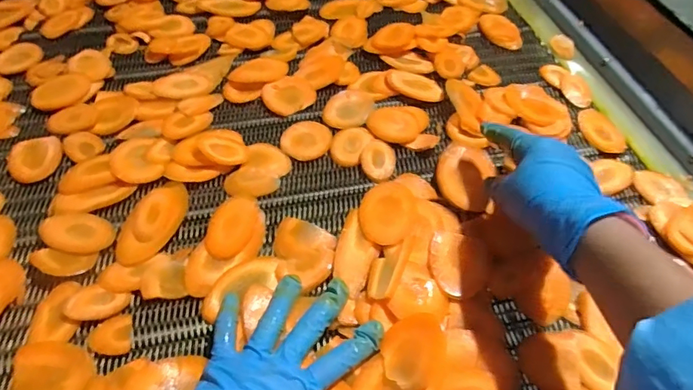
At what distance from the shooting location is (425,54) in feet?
1.966

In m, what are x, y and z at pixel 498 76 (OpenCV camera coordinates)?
(0.188, -0.146, 0.581)

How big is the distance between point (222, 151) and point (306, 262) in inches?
6.18

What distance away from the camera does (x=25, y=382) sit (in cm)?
35.3

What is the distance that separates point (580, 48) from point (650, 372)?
0.495 metres

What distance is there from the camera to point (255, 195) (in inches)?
17.85

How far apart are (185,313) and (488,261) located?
264 mm

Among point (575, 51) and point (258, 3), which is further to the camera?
point (258, 3)

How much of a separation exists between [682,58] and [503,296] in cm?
48.3

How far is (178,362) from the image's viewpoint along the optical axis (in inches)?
14.44

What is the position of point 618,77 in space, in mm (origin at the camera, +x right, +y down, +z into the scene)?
(323, -139, 557)

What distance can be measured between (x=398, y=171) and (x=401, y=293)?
0.143 meters

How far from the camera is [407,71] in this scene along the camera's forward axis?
0.581 metres

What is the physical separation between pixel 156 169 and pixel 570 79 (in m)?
0.484

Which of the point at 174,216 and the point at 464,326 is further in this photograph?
the point at 174,216

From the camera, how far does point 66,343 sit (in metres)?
0.371

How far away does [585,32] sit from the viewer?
59.9 cm

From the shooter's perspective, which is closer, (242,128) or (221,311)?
(221,311)

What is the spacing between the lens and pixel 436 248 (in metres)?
0.412

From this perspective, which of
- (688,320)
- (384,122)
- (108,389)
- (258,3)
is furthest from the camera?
(258,3)

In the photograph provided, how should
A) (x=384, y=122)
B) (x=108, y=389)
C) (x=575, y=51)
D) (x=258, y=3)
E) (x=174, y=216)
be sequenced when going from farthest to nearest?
1. (x=258, y=3)
2. (x=575, y=51)
3. (x=384, y=122)
4. (x=174, y=216)
5. (x=108, y=389)

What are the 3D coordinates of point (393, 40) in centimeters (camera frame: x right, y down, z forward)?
(6.2, -20.0, 61.1)

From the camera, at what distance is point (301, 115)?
530 millimetres
